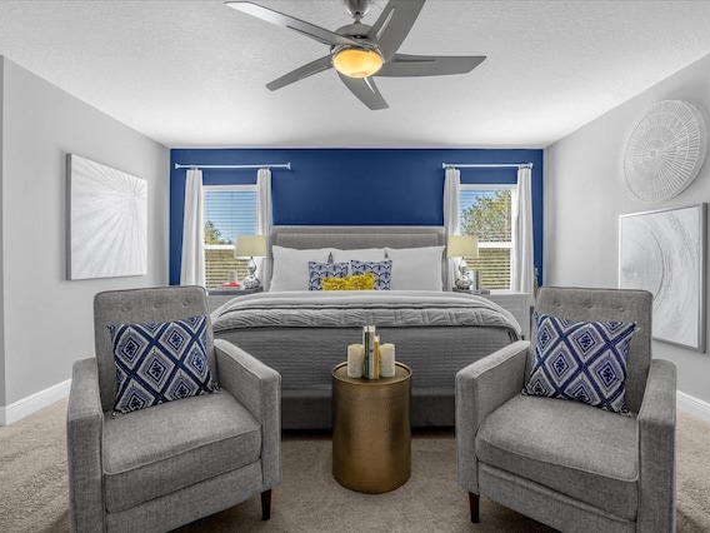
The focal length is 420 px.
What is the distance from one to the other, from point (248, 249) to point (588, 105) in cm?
359

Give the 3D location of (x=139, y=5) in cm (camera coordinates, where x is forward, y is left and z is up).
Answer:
(223, 114, 137)

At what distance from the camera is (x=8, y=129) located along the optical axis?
2.85 meters

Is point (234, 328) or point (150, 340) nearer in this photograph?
point (150, 340)

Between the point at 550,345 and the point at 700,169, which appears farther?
the point at 700,169

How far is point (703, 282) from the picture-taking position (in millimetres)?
2780

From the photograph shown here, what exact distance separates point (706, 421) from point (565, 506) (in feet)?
7.05

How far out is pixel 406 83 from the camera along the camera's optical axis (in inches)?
127

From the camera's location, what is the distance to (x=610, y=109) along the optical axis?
3.78 meters

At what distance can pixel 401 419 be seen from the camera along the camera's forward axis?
6.25 ft

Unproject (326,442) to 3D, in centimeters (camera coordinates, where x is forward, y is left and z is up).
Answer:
(243, 16, -102)

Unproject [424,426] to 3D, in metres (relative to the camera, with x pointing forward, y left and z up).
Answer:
(2.48, -0.41, -0.95)

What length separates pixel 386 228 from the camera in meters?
4.86

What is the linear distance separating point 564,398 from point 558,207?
367 cm

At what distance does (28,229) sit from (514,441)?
3412 millimetres

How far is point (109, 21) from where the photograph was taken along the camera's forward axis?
238cm

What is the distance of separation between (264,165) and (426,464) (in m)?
3.98

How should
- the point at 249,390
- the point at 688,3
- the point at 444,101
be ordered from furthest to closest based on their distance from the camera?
the point at 444,101 → the point at 688,3 → the point at 249,390

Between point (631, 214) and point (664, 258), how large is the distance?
0.53 meters

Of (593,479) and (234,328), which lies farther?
(234,328)

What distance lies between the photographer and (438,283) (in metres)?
4.18

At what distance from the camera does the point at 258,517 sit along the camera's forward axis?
1.75 metres

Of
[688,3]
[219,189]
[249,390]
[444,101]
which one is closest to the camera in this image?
[249,390]
